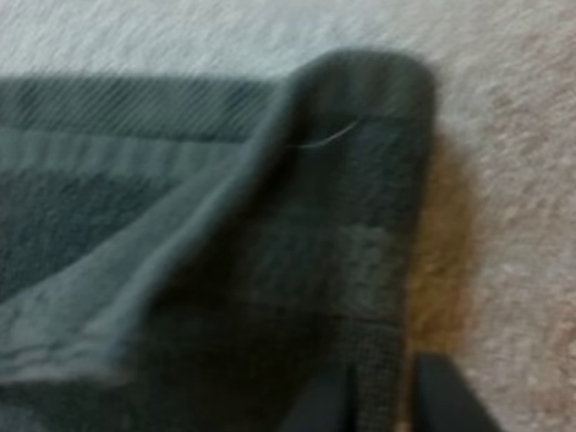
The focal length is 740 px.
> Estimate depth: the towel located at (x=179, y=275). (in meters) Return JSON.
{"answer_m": 0.158}
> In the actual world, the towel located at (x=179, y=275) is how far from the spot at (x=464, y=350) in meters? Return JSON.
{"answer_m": 0.106}
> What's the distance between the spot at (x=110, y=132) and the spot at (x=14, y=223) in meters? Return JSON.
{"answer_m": 0.029}
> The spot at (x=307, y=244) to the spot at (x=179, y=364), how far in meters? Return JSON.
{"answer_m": 0.036}
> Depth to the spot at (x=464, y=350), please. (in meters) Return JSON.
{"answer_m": 0.225}
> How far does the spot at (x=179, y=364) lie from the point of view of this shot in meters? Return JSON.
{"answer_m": 0.156}
